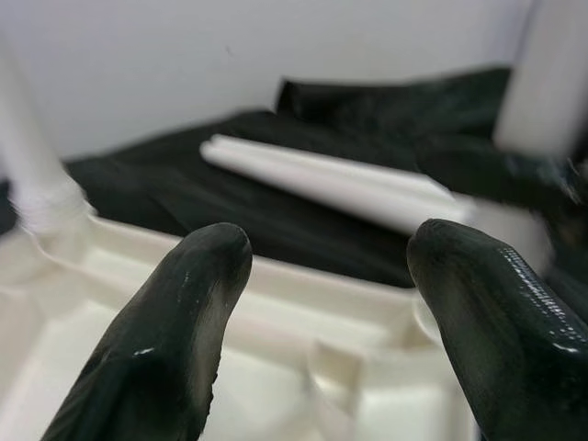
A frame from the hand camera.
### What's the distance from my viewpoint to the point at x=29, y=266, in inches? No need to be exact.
11 in

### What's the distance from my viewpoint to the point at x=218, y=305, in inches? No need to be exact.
3 in

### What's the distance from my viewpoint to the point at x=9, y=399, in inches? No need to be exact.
9 in

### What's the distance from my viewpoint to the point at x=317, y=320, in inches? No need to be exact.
10 in

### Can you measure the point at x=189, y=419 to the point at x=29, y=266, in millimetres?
269 mm

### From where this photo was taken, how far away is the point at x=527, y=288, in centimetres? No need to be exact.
6 cm

